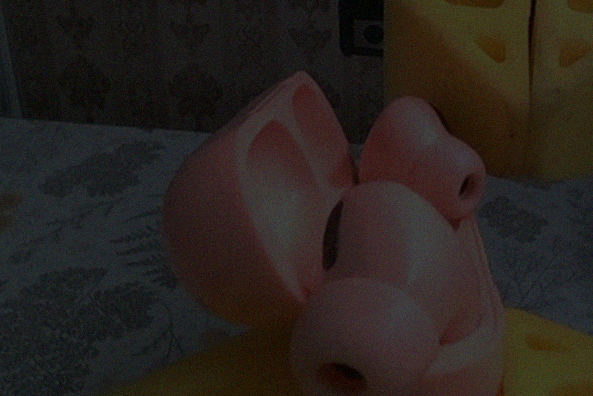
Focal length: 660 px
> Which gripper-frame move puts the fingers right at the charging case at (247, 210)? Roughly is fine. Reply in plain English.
2 centimeters left, 4 centimeters up and 2 centimeters back in the hand's frame.
